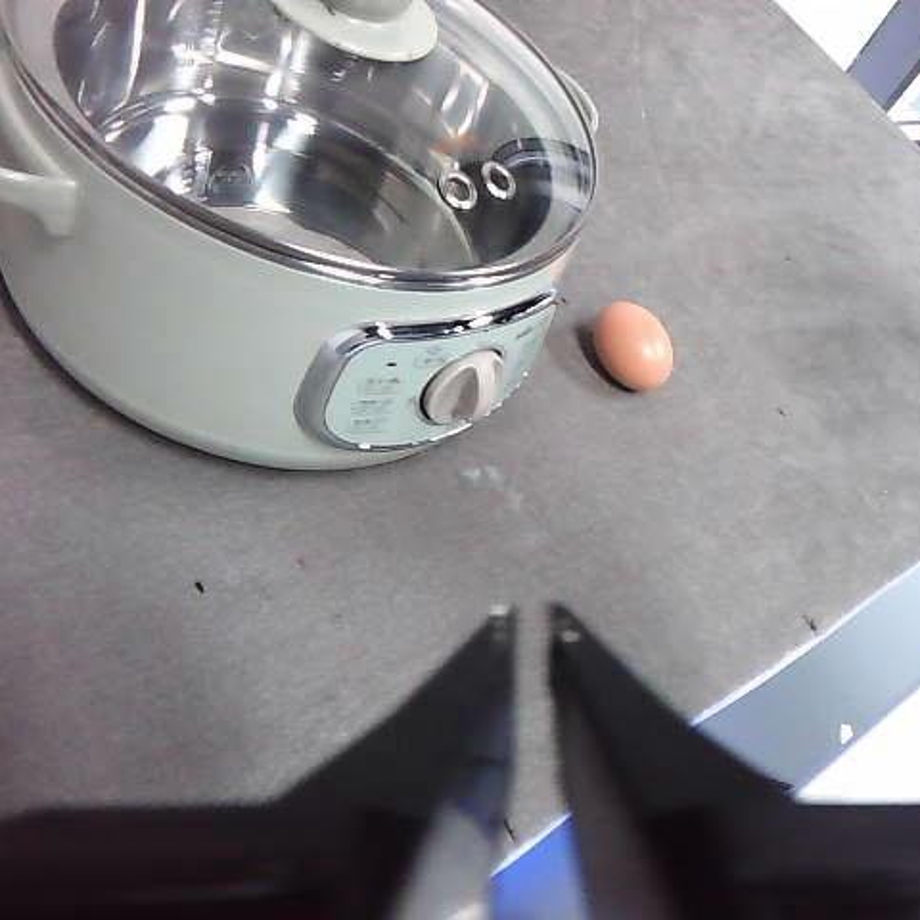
Question: Tell me how far into the scene the egg at x=631, y=344 sits, measured from the camera. Use millimetres.
Answer: The egg at x=631, y=344 sits about 516 mm away.

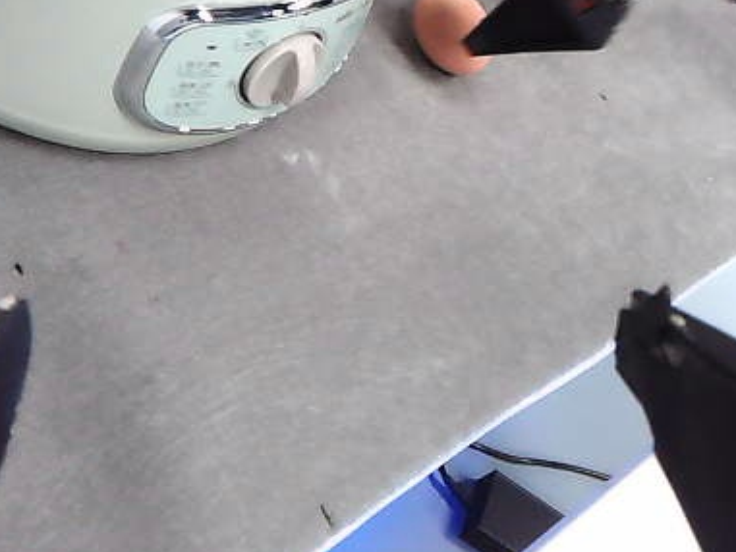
Question: Tell me how far into the scene the egg at x=451, y=12 sits, measured from the camera. Use millimetres.
Answer: The egg at x=451, y=12 sits about 515 mm away.

